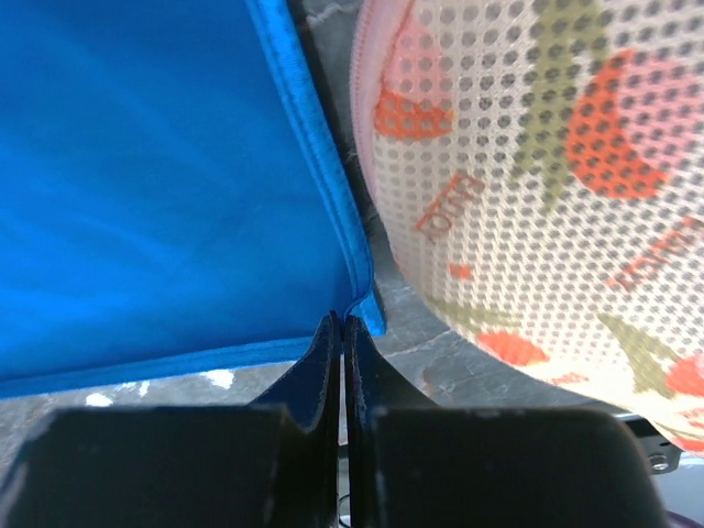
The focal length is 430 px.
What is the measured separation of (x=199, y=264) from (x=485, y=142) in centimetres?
11.3

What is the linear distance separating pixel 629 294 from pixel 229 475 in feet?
0.338

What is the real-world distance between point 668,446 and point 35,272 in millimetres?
344

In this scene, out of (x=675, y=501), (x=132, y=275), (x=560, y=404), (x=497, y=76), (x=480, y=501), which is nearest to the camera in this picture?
(x=480, y=501)

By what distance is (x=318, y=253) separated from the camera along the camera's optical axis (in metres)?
0.150

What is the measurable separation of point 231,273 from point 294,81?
3.04 inches

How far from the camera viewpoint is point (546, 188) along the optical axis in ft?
0.274

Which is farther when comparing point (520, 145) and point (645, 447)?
point (645, 447)

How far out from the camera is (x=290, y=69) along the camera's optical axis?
0.104 metres

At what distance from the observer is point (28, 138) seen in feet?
0.397

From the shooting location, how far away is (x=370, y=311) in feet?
0.555

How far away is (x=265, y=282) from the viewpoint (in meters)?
0.161

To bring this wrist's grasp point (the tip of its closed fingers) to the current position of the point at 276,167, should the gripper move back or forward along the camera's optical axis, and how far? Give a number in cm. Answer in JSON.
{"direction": "back", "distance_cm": 2.2}

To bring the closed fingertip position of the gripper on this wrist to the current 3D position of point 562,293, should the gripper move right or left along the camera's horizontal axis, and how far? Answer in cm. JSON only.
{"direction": "right", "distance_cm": 5.4}

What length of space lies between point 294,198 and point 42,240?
0.093 metres

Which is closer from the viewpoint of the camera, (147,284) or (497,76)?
(497,76)

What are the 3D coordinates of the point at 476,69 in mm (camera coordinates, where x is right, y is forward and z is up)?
(21, 70, 32)

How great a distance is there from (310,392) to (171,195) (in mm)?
84

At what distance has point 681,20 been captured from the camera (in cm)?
6.4

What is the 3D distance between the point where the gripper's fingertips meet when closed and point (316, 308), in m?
0.024

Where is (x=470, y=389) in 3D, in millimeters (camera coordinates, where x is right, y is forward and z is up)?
(63, 223, -65)

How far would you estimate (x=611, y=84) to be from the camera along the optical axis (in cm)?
7.0

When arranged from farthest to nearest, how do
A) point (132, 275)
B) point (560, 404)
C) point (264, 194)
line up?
1. point (560, 404)
2. point (132, 275)
3. point (264, 194)

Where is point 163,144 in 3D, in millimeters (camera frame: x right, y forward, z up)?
(-53, 122, 35)

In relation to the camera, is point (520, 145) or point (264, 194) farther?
point (264, 194)

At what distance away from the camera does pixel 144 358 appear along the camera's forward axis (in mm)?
200

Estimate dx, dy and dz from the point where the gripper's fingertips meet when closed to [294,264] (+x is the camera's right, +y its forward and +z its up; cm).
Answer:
(-1.8, 0.5, 2.1)
